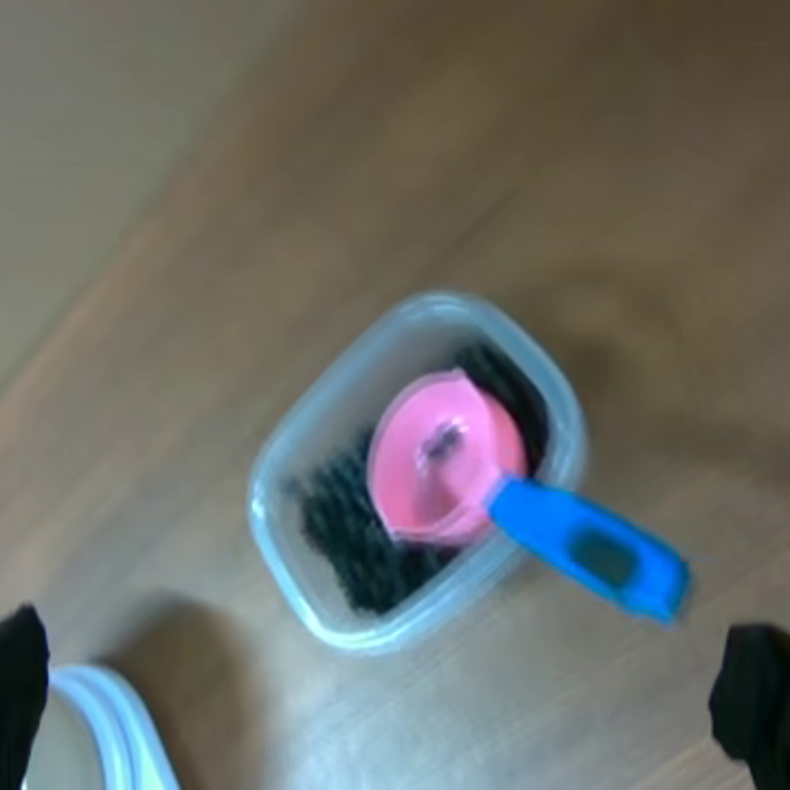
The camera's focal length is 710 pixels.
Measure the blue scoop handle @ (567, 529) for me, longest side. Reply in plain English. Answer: The real-world length of the blue scoop handle @ (567, 529) comes to approximately 7.8 centimeters.
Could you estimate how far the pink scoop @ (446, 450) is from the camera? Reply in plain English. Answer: From where the picture was taken, the pink scoop @ (446, 450) is about 35.2 centimeters away.
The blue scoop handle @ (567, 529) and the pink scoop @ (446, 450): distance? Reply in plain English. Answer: The distance separating the blue scoop handle @ (567, 529) and the pink scoop @ (446, 450) is roughly 10.4 centimeters.
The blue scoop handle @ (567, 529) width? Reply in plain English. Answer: From the image, the width of the blue scoop handle @ (567, 529) is estimated at 2.6 centimeters.
